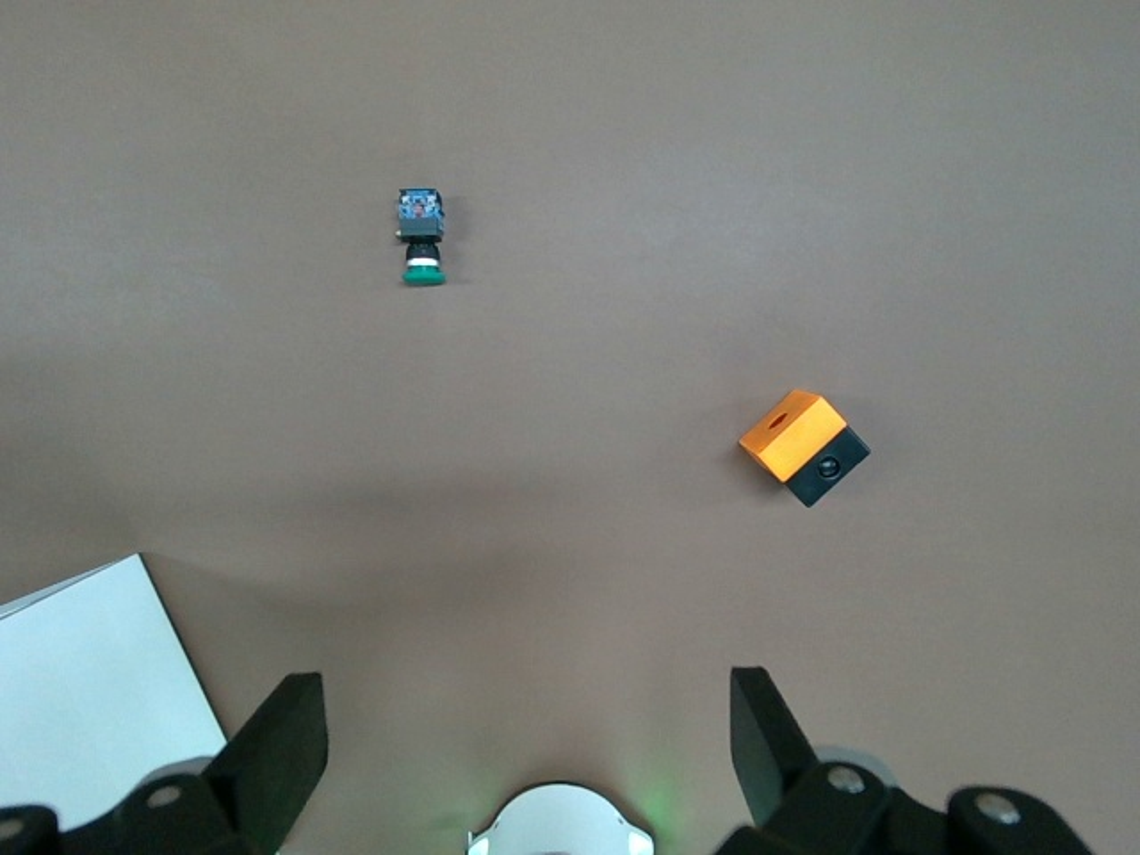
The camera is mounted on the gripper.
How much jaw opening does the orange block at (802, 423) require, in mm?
approx. 73 mm
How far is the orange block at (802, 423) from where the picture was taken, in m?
approx. 0.569 m
